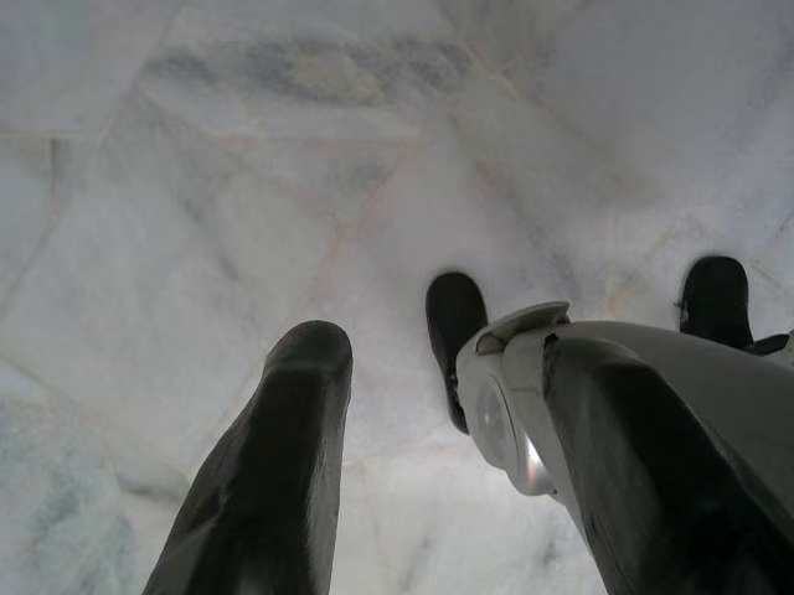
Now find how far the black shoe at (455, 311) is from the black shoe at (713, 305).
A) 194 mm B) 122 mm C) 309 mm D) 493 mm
C)
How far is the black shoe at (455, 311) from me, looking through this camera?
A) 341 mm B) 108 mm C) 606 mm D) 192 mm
C)
